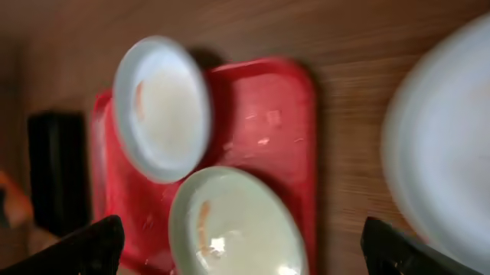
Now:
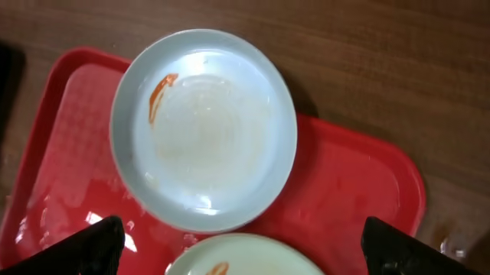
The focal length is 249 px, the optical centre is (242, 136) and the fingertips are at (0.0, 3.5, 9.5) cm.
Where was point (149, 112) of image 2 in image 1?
[138, 115]
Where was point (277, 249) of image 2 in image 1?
[231, 174]
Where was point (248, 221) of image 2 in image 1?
[197, 157]
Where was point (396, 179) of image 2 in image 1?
[287, 82]
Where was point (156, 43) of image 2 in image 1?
[119, 68]
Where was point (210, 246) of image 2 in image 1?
[190, 188]
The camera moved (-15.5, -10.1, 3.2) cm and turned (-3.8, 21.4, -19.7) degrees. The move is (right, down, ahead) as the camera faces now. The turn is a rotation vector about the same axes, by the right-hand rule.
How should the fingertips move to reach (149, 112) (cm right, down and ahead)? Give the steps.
Same point in image 1: (138, 115)
Lens distortion: small
With the camera's turn undone = (138, 115) rotated by (3.8, -21.4, 19.7) degrees = (23, 28)
Shift in x = 23 - 149 = -126 px
Pixels from centre = 23 - 242 = -219 px
Depth = (focal length * move right - pixels from centre * move ahead) / shift = (249 * (-15.5) - (-219) * 3.2) / (-126) = (-3859.5 - (-700.8)) / (-126) = -3158.7 / (-126) = 25.1 cm
Right of the camera = (x - centre x) * depth / focal length = (149 - 242) * 25.1 / 249 = -9.4 cm
Down from the camera = (y - centre y) * depth / focal length = (112 - 136) * 25.1 / 249 = -2.4 cm
Offset = (right, down, depth) - fingertips = (-9.4, -2.4, 25.1) - (0.0, 3.5, 9.5) = (-9.4, -5.9, 15.6) cm
Between the fingers? no
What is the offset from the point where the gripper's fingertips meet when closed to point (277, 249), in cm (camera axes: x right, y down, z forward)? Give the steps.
Same point in image 1: (231, 174)
Lens distortion: small
With the camera's turn undone = (231, 174) rotated by (3.8, -21.4, 19.7) degrees = (123, 137)
Shift in x = 123 - 277 = -154 px
Pixels from centre = 123 - 242 = -119 px
Depth = (focal length * move right - pixels from centre * move ahead) / shift = (249 * (-15.5) - (-119) * 3.2) / (-154) = (-3859.5 - (-380.8)) / (-154) = -3478.7 / (-154) = 22.6 cm
Right of the camera = (x - centre x) * depth / focal length = (277 - 242) * 22.6 / 249 = 3.2 cm
Down from the camera = (y - centre y) * depth / focal length = (249 - 136) * 22.6 / 249 = 10.3 cm
Offset = (right, down, depth) - fingertips = (3.2, 10.3, 22.6) - (0.0, 3.5, 9.5) = (3.2, 6.8, 13.1) cm
Between the fingers? no
